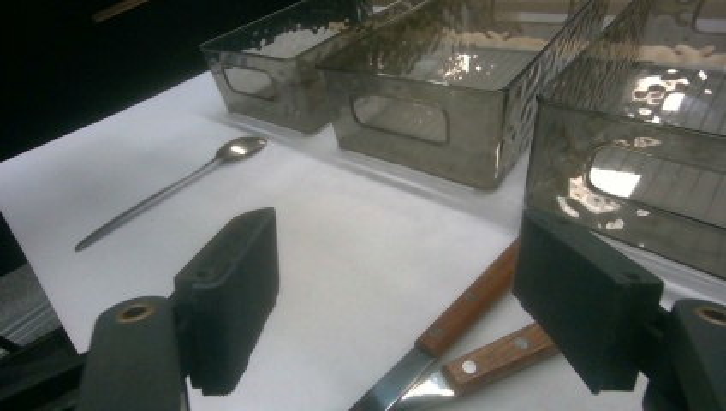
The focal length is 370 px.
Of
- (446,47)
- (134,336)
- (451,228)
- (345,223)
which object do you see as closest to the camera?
(134,336)

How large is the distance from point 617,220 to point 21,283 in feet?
5.111

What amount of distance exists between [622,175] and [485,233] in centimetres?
10.6

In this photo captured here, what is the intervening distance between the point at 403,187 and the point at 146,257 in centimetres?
19.8

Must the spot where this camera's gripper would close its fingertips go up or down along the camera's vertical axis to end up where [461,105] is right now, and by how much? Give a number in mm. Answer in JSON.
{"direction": "up", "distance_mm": 68}

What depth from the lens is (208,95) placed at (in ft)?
1.597

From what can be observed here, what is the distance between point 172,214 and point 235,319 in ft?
0.896

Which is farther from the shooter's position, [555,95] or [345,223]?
[345,223]

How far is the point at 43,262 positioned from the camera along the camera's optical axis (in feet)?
0.947

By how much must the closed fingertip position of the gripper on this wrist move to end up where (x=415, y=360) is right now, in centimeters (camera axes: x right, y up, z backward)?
(1.6, -6.6, -6.1)

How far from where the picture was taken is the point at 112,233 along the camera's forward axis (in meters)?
0.303

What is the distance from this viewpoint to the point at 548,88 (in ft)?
0.665

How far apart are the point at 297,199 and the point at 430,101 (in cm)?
12.6

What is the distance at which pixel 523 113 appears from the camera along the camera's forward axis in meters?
0.251

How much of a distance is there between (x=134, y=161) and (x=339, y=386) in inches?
13.17

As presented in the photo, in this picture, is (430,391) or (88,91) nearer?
(430,391)

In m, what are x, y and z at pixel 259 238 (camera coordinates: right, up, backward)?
(-0.023, -0.007, -0.083)

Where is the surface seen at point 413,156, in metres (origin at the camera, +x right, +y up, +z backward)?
(0.039, 0.037, -0.285)

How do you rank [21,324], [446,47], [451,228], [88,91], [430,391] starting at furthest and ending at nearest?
[21,324] > [88,91] > [446,47] > [451,228] > [430,391]

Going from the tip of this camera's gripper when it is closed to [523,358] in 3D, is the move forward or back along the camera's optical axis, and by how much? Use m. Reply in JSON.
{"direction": "forward", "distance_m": 0.051}

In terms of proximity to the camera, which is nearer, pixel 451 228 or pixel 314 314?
pixel 314 314

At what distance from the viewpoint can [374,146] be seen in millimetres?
307

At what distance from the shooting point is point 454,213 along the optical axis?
25.4 cm

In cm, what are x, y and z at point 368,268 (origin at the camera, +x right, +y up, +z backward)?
(0.4, -3.9, -23.2)

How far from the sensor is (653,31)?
0.349 m

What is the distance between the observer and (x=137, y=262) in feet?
0.890

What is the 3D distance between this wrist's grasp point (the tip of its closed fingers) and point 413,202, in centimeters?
15.9
